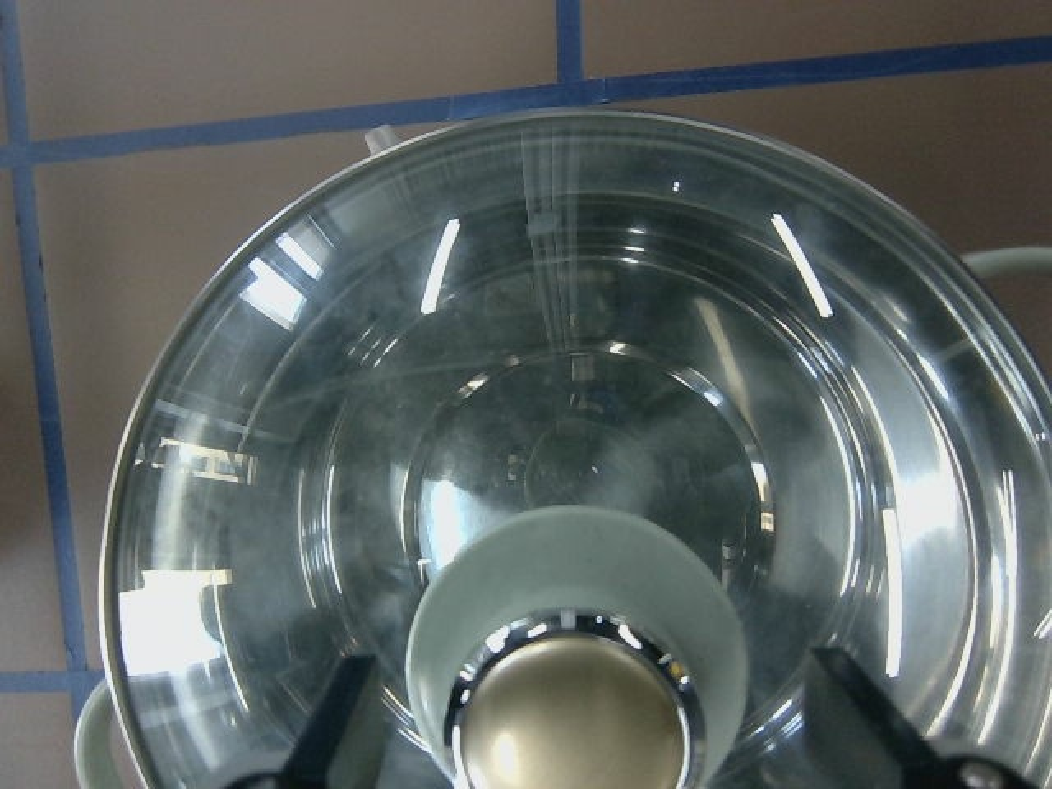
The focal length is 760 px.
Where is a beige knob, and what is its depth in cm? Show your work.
Location: (571, 714)
Opposite edges: (466, 711), (678, 711)
Size in pixels = 678 - 466 = 212 px
Physical size ≈ 3.7 cm
Depth = focal length · physical size / size in pixels = 760 · 3.7 / 212 = 13.3 cm
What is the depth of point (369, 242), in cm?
20.7
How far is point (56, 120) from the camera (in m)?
0.329
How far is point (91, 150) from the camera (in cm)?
32.9
